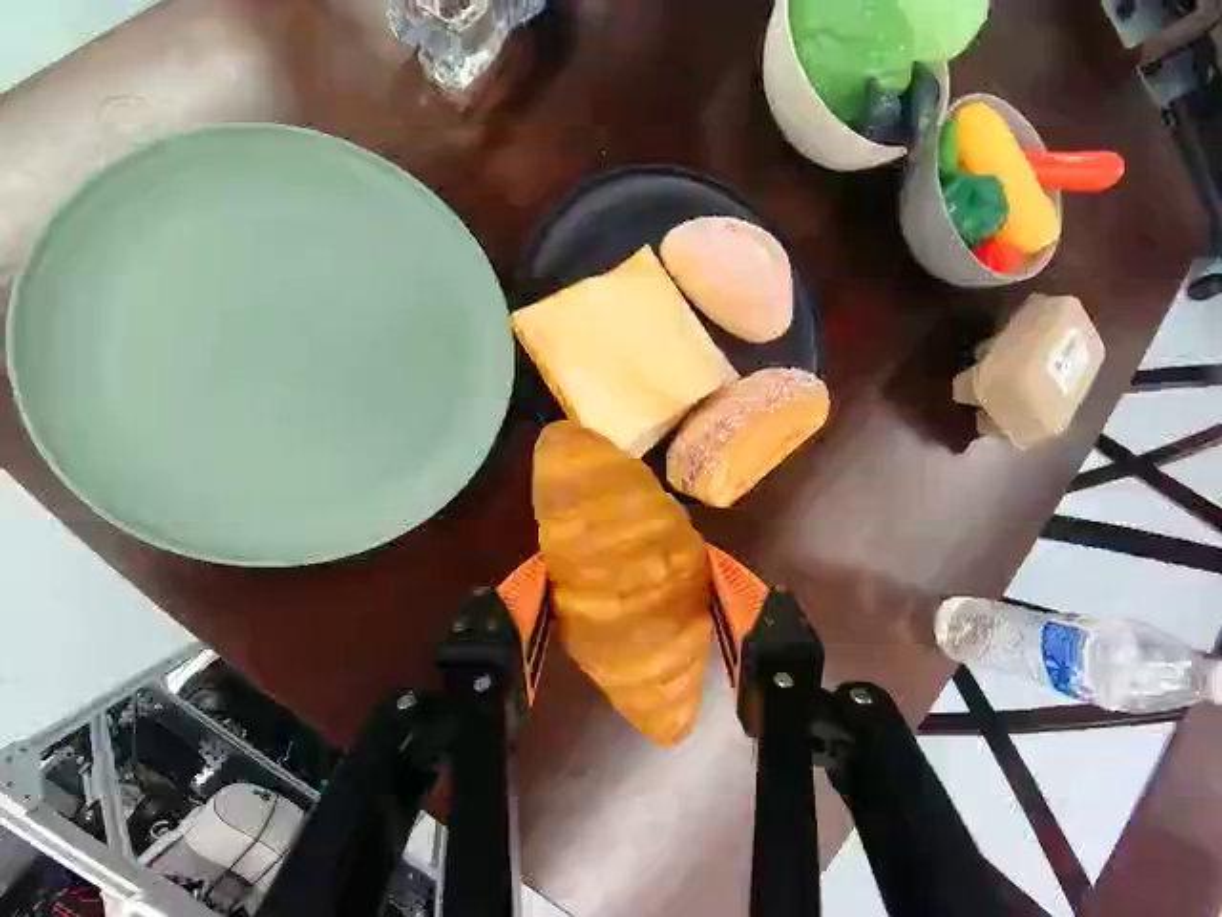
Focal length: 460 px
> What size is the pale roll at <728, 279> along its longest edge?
The object referred to as the pale roll at <728, 279> is roughly 10.5 cm long.
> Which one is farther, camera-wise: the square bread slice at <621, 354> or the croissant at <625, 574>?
Measured from the camera, the farther of the square bread slice at <621, 354> and the croissant at <625, 574> is the square bread slice.
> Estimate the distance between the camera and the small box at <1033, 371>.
Seen from the camera, the small box at <1033, 371> lies at a depth of 40.0 cm.
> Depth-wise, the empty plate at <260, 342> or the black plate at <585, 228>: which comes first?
Of the empty plate at <260, 342> and the black plate at <585, 228>, the one in front from the camera's view is the empty plate.
